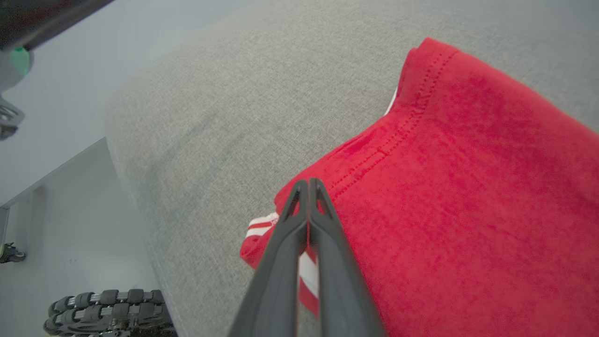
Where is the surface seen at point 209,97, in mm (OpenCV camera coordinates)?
(-94, -73, 244)

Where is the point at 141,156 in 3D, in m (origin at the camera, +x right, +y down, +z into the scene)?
(-0.161, -0.010, 0.234)

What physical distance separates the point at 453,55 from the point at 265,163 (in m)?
0.13

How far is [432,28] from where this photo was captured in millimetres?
220

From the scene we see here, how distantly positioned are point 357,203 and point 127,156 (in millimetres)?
250

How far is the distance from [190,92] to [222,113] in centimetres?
7.1

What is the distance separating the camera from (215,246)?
0.16 meters

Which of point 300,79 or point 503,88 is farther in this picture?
point 300,79

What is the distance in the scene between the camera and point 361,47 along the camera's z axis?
0.735 ft

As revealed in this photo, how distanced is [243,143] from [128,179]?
12.9 centimetres

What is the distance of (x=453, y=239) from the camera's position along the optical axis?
95 mm

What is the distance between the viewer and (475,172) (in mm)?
102

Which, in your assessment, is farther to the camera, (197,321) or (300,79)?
(300,79)

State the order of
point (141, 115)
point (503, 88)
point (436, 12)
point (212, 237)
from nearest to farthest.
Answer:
1. point (503, 88)
2. point (212, 237)
3. point (436, 12)
4. point (141, 115)

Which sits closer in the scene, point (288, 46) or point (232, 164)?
point (232, 164)

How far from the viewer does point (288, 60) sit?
24.2 cm

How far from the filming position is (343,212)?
11.0 centimetres

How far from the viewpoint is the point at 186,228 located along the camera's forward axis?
173 mm

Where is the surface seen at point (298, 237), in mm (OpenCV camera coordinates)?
(0, 24, 76)

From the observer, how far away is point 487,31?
0.661ft

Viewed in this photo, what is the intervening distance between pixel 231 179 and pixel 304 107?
0.08 meters

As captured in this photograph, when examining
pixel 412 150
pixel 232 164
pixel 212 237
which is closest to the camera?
pixel 412 150

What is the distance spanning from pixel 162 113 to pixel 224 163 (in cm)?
12.9
